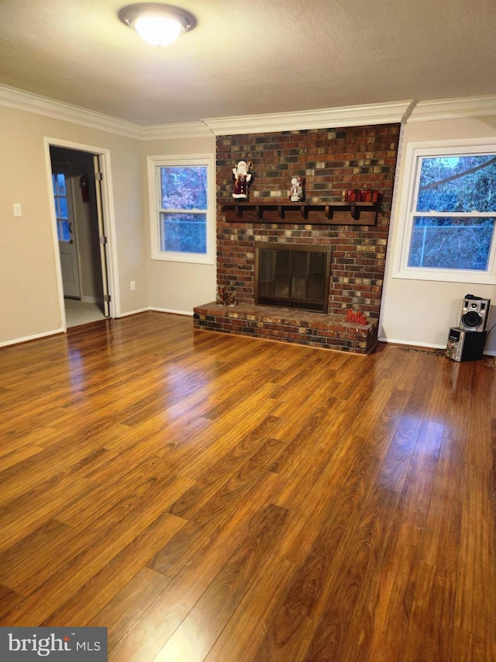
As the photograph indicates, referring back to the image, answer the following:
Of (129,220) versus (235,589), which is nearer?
(235,589)

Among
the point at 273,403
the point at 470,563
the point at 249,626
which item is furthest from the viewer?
the point at 273,403

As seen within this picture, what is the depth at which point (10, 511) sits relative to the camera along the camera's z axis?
1.84m

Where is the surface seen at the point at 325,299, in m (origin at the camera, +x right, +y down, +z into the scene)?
(0.91, -0.37, 4.79)

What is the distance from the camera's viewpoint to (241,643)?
1279 millimetres

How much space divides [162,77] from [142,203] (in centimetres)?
239

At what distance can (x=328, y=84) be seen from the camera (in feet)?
11.4

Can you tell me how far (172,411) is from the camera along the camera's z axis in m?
2.83

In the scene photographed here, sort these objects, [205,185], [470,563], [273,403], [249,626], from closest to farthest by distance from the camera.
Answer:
[249,626]
[470,563]
[273,403]
[205,185]

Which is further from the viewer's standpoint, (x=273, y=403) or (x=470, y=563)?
(x=273, y=403)

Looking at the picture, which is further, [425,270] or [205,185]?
[205,185]

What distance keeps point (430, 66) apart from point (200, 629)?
372 centimetres

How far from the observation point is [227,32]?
101 inches

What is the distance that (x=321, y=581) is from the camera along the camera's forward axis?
151 centimetres

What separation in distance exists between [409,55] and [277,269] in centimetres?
256

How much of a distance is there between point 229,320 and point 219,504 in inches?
120

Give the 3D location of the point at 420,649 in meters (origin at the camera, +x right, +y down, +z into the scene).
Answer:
(0.54, 0.99, 1.27)

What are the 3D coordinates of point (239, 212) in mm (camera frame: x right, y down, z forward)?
(-110, -1461, 5012)

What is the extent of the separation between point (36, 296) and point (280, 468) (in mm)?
3475

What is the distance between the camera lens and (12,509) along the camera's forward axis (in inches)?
72.8

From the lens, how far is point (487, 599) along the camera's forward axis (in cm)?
145

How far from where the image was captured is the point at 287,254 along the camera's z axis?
16.1 ft

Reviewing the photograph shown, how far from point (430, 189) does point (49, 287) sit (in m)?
4.21
